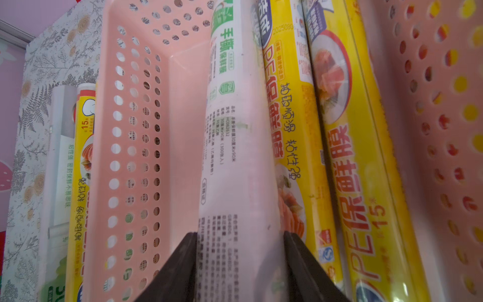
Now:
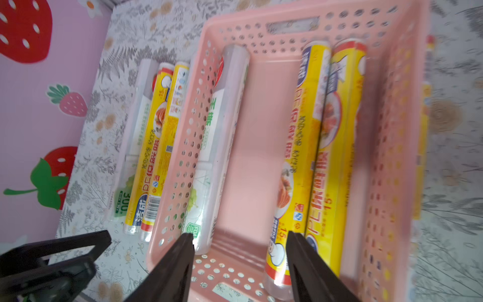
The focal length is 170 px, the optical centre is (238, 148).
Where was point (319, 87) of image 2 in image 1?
[296, 34]
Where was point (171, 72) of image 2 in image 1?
[93, 92]
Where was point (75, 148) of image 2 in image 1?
[4, 233]
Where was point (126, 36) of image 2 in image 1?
[44, 72]
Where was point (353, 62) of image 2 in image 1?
out of view
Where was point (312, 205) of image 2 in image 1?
[347, 225]
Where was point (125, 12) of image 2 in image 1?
[40, 46]
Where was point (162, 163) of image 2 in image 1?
hidden
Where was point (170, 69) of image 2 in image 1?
[91, 89]
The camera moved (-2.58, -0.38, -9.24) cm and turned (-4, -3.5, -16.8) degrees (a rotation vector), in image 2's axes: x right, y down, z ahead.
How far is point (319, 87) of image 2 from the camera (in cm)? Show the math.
Same point in image 1: (296, 34)
Lens distortion: small, but non-square pixels can throw off triangulation
Depth ≈ 22.2 cm
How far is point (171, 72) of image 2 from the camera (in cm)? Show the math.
Same point in image 1: (93, 92)
Lens distortion: small, but non-square pixels can throw off triangulation
Depth ≈ 34.4 cm
